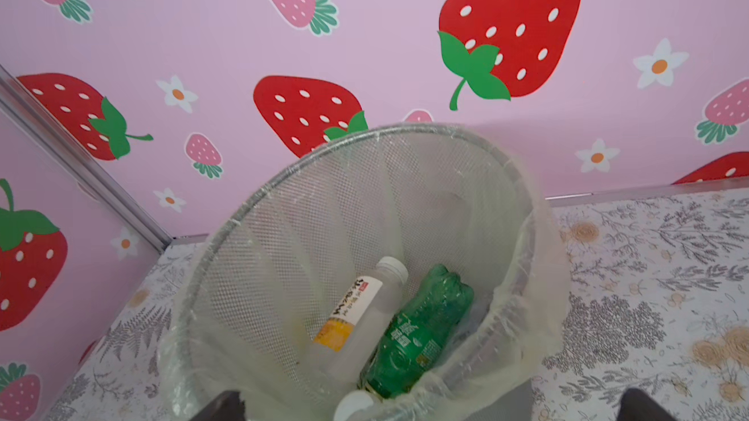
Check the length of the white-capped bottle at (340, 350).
151 millimeters.
